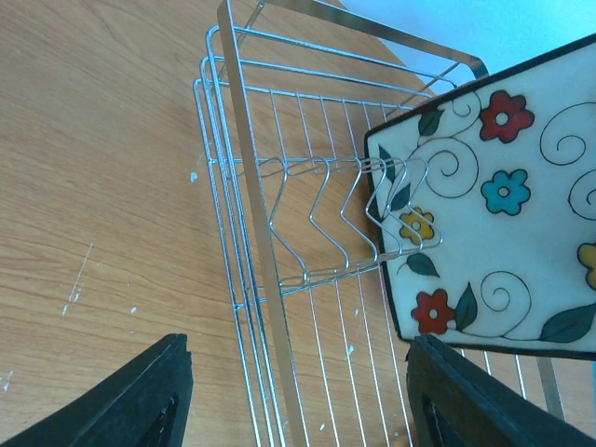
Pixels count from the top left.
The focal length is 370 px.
(1) If the robot picked up the dish rack near (323, 367), would it need to carry it left or right to reach the square plate near (504, 144)?
Solution: right
(2) Which vertical direction in the frame gets the square plate near (504, 144) over to the dish rack near (323, 367)?
Solution: down
(3) Moving the gripper 9 centimetres ahead, are its fingertips carried past the dish rack near (323, 367)? Write 1 for yes and 0 for no.
Solution: 0
(4) Would a 10 centimetres advance of the gripper leave its fingertips short of the spot where they're even with the square plate near (504, 144)? Write 1 for yes and 0 for no.
Solution: 1
